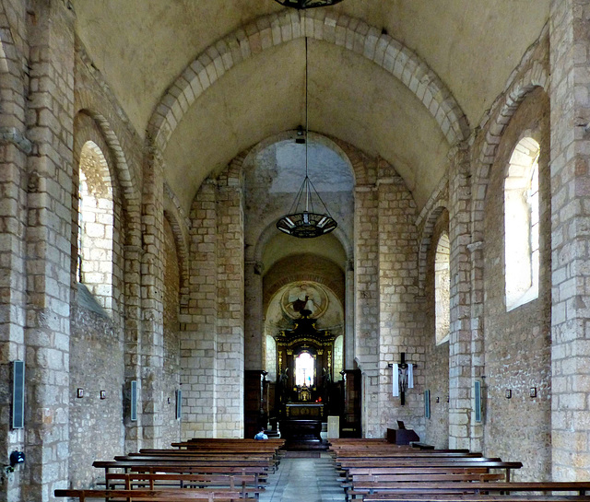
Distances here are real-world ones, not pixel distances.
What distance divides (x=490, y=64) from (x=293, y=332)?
22.6m

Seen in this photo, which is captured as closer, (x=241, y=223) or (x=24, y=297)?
(x=24, y=297)

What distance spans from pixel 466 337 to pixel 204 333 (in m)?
8.09

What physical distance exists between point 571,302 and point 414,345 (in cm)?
1099

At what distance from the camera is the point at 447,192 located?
1533 centimetres

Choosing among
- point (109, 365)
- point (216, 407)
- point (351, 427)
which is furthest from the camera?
point (351, 427)

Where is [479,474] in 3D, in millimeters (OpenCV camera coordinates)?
(2223, 2694, 8750)

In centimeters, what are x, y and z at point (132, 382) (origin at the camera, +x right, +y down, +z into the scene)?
(-293, 237, 1309)

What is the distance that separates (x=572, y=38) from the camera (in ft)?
27.2

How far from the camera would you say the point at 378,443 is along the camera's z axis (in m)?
15.9

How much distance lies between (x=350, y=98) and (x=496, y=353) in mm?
8036

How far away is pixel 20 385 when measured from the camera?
8062mm

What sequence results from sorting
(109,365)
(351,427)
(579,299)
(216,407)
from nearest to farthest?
(579,299)
(109,365)
(216,407)
(351,427)

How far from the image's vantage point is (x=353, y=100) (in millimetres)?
17672

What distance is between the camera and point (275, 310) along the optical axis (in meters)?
33.2

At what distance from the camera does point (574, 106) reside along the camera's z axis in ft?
26.8

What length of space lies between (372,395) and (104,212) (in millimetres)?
9641

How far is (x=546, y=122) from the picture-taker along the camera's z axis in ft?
32.6

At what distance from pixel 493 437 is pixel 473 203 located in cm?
414

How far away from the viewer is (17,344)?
8.16 metres

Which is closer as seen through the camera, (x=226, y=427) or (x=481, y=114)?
(x=481, y=114)

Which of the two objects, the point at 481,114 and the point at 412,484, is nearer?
the point at 412,484

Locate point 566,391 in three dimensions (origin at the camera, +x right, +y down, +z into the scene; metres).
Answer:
(3.04, 1.57, 8.15)
